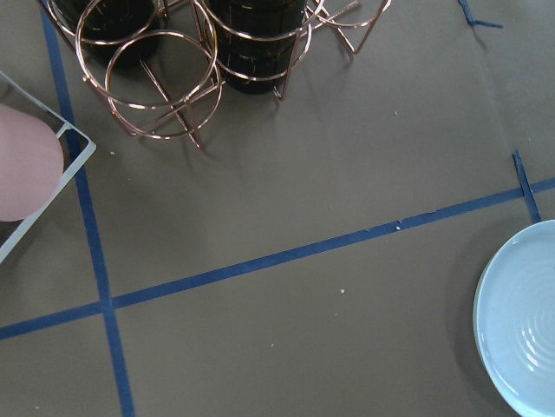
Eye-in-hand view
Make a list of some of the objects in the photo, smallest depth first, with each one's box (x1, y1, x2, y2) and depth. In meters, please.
- pink cup: [0, 104, 63, 222]; 0.259 m
- black cup: [207, 0, 306, 94]; 0.262 m
- white plate: [473, 221, 555, 417]; 0.372 m
- copper wire rack: [37, 0, 391, 149]; 0.375 m

